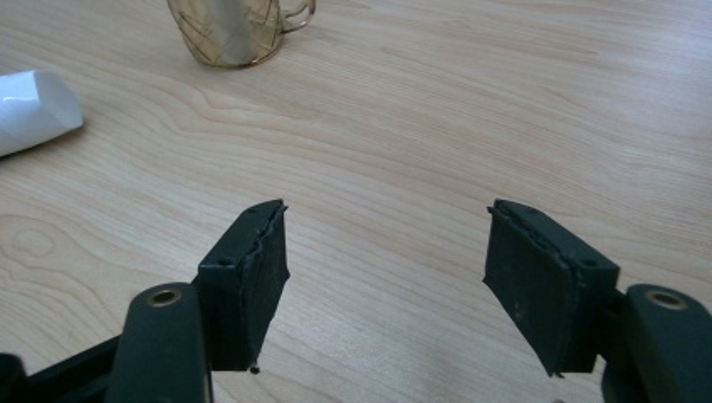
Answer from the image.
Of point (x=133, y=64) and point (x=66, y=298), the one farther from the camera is point (x=133, y=64).
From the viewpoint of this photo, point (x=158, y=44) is 28 cm away.
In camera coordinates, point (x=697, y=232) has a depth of 17 cm.
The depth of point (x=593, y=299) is 7 cm.
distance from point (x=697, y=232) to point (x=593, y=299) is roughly 15 cm
